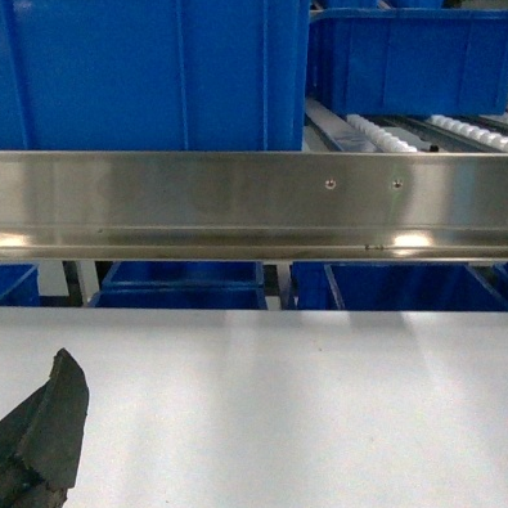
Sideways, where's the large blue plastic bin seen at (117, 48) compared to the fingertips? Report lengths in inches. 4.7 in to the left
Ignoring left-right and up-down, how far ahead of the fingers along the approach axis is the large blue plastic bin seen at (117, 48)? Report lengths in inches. 14.5 in
